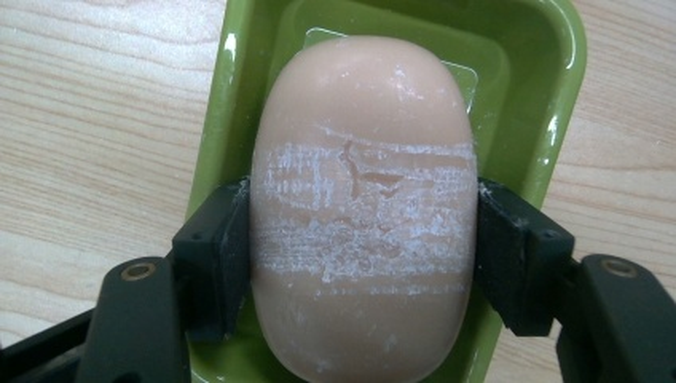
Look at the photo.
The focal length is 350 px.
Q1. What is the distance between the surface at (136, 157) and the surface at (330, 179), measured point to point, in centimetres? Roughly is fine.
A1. The distance is about 9 centimetres.

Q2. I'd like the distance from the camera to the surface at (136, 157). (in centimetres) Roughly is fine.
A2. Around 12 centimetres.

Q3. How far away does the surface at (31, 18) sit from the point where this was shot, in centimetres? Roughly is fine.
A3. Roughly 12 centimetres from the viewpoint.

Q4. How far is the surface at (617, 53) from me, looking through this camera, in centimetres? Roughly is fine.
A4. Somewhere near 12 centimetres.

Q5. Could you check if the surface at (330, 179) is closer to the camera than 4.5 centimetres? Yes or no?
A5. No.

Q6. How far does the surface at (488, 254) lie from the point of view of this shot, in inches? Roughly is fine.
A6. 3 inches.

